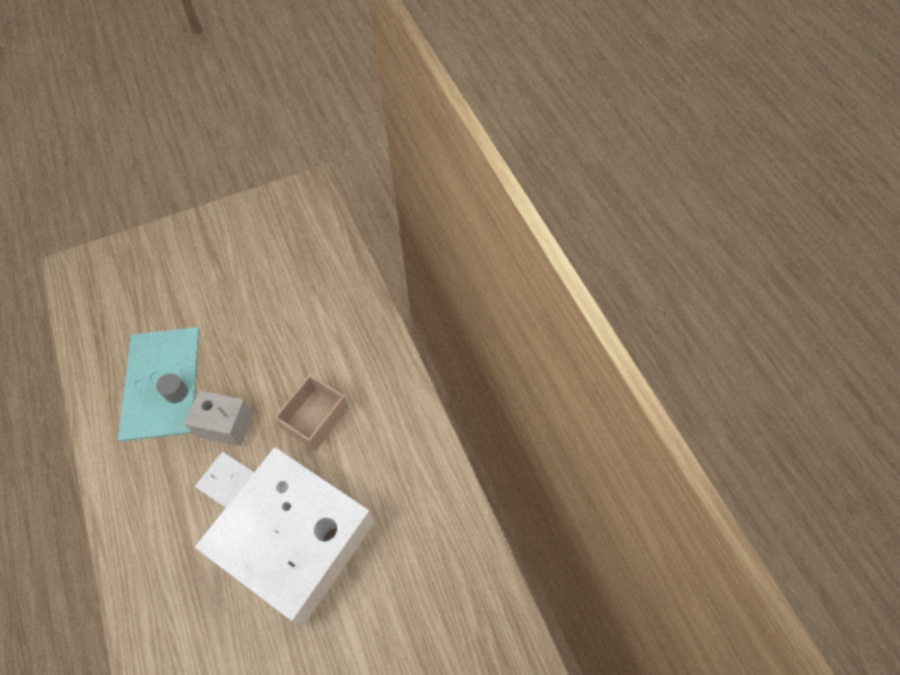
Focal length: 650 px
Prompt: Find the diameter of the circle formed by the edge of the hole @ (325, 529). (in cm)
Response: 3.5

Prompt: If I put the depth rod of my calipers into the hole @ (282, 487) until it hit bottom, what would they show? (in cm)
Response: 2.2

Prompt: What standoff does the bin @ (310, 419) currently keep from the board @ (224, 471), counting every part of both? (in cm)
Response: 8.3

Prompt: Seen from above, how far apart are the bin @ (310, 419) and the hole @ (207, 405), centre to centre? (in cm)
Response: 16.5

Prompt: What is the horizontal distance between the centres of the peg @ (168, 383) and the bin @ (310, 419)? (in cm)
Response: 24.9

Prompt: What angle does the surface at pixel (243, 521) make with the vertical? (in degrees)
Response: 90

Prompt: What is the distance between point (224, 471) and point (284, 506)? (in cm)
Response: 14.6

